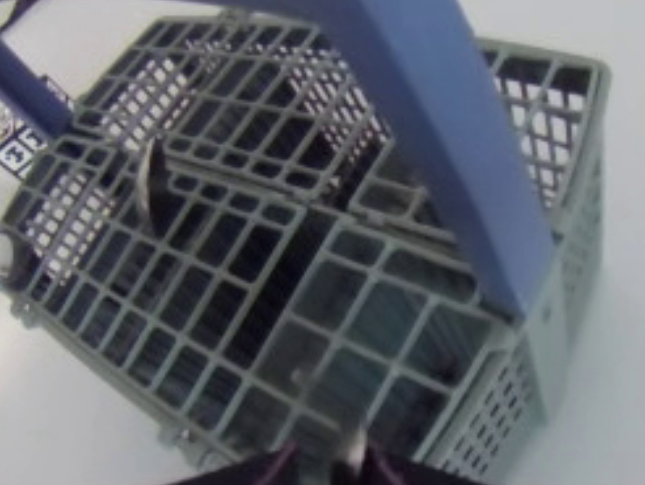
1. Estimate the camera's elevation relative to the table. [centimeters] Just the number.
24.3
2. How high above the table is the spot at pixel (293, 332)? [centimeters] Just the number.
12.0
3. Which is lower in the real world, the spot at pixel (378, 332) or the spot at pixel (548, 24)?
spot at pixel (548, 24)
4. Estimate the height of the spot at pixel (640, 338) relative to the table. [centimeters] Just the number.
0.0
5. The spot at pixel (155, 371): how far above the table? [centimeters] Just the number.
11.8
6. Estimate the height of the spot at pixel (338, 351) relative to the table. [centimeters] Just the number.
12.1
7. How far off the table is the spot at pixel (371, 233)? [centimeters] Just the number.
12.2
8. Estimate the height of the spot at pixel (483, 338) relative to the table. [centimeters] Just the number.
11.9
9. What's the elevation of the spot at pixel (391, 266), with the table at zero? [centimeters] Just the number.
12.0
